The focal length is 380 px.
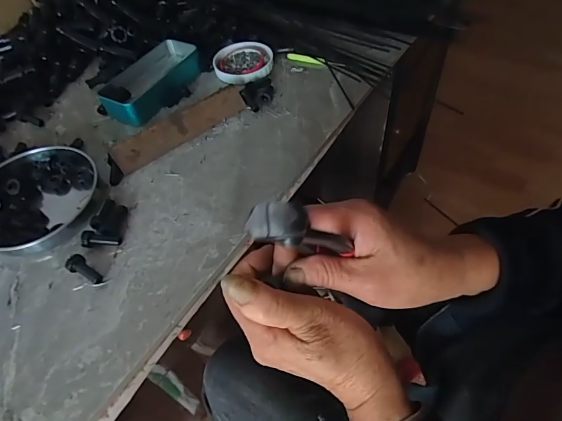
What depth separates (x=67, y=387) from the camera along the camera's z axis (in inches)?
12.84

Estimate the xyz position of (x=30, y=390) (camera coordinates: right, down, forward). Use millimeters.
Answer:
(-211, 151, 329)

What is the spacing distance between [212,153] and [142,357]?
0.813ft

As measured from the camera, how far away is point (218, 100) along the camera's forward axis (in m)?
0.514

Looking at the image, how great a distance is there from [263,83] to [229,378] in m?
0.399

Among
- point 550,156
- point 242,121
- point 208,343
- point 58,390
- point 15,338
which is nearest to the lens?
point 58,390

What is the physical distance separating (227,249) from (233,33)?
408mm

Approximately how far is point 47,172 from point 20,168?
0.123ft

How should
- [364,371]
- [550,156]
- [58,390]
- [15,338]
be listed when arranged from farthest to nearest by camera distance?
[550,156]
[15,338]
[58,390]
[364,371]

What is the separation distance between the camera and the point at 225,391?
0.465 metres

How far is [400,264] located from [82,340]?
0.953ft

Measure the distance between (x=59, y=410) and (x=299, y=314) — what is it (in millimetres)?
231

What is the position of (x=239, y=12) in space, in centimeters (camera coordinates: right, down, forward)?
(-7.0, -33.5, 64.8)

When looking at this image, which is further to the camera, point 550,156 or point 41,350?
point 550,156

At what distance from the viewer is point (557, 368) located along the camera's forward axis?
0.283 m

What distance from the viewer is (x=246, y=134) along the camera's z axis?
0.497 metres

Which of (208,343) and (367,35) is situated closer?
(367,35)

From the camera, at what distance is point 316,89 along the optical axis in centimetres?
53.7

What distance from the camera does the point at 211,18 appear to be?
0.659 m

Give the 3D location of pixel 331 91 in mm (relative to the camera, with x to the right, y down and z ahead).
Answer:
(71, -167, 531)

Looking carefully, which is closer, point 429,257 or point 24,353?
point 429,257

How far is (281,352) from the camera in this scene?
0.773 ft

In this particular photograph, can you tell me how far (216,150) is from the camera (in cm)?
48.3
